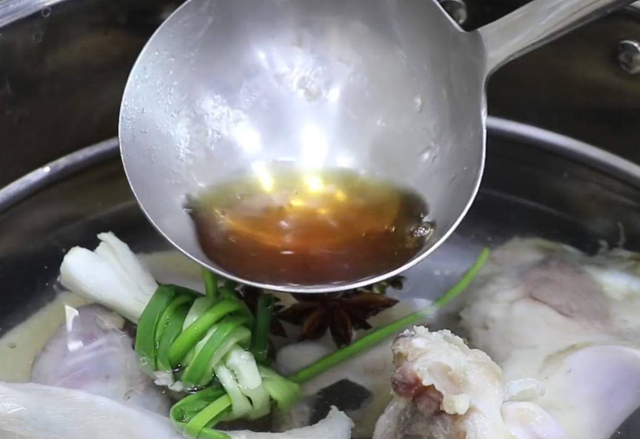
The green scallion stalk at (387,328) has a depth from the camera of 283 millimetres.
Comparing the spot at pixel (213,156) with the spot at pixel (538,146), the object at greater depth is the spot at pixel (538,146).
In this image, the depth of the star anise at (334,313) is roughly 289 millimetres.
The z-distance from the camera to the spot at pixel (466,105) is 273 millimetres.
